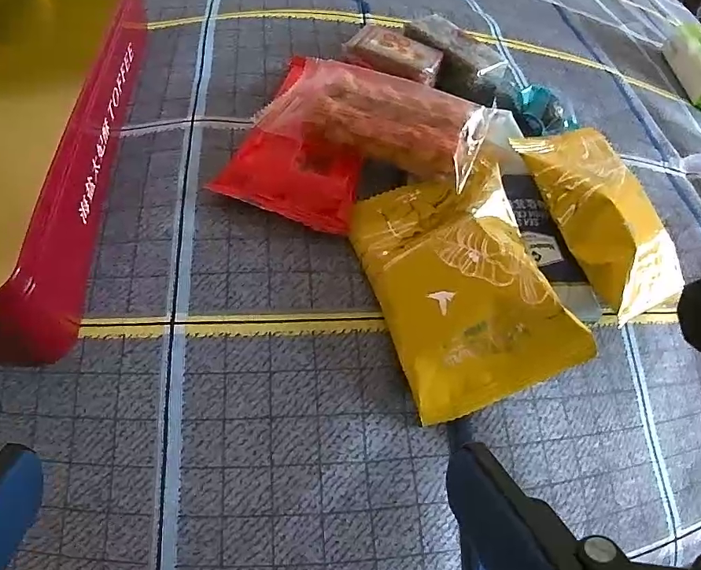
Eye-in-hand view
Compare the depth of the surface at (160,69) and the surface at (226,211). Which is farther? surface at (160,69)
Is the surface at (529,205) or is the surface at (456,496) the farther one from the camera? surface at (529,205)
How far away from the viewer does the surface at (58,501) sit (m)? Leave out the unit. 0.130
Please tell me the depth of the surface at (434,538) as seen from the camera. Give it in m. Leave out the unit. 0.145
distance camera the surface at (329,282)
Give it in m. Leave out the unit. 0.192
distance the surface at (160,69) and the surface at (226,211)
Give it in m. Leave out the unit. 0.117
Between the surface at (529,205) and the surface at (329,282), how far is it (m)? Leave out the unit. 0.100
